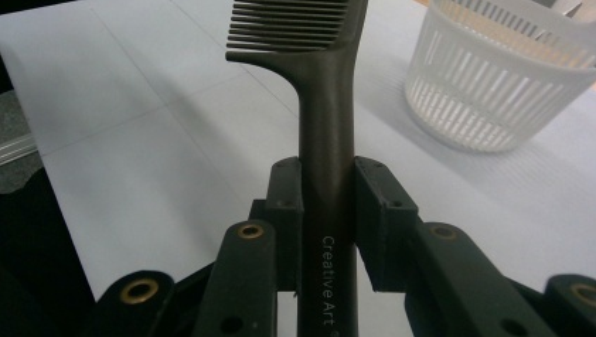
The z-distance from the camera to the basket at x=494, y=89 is 0.226 meters.
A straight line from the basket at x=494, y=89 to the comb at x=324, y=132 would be 0.200 meters long.
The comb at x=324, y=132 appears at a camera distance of 0.089 meters.
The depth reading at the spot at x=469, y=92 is 0.240 meters.
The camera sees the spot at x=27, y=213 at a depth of 0.289 meters.
